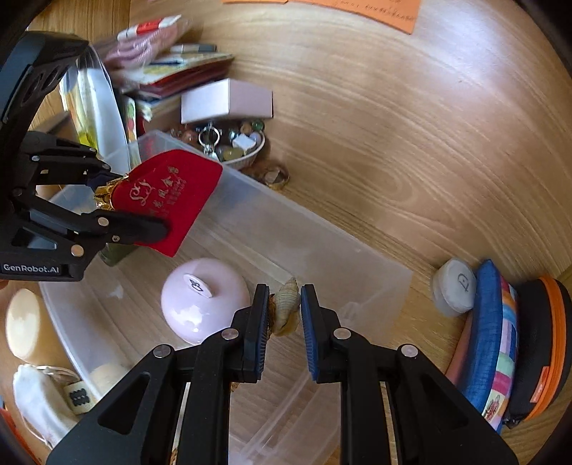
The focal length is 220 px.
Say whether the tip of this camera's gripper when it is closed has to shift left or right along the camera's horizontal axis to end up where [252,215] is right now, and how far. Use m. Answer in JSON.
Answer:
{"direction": "left", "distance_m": 0.024}

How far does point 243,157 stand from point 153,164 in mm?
96

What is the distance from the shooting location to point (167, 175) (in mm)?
121

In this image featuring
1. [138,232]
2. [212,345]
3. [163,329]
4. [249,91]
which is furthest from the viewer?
[249,91]

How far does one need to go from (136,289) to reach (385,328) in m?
0.189

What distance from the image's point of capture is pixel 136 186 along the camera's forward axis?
4.30 inches

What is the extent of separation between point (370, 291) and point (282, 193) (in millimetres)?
157

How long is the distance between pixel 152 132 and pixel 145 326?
0.182 metres

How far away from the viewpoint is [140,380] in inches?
1.95

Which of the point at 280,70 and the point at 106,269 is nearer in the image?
the point at 106,269

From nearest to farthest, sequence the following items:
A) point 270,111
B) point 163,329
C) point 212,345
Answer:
point 212,345, point 163,329, point 270,111

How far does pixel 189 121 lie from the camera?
188 millimetres

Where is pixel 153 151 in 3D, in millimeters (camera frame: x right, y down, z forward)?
(-134, -90, 188)

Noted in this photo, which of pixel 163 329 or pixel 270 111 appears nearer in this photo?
pixel 163 329

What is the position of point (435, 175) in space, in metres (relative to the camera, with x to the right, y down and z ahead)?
(0.148, -0.061, 0.169)

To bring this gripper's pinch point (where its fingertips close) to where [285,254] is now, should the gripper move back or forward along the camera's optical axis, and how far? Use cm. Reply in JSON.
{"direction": "forward", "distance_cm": 4.6}

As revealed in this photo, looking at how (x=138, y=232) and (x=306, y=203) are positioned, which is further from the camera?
(x=306, y=203)

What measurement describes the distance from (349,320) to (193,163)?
0.158m

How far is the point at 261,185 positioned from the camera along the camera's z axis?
0.477ft

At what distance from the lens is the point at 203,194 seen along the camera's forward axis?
0.464ft

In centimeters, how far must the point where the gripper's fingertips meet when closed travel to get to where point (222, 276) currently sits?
4.1

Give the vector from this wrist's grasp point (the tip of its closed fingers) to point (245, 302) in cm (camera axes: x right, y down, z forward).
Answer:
(-2.5, 0.5, 0.9)

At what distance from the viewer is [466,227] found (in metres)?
0.176

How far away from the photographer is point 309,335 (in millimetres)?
80

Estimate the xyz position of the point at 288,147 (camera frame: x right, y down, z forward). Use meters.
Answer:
(0.007, -0.105, 0.241)

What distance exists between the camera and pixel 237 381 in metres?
0.065

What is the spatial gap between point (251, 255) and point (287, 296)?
8.5cm
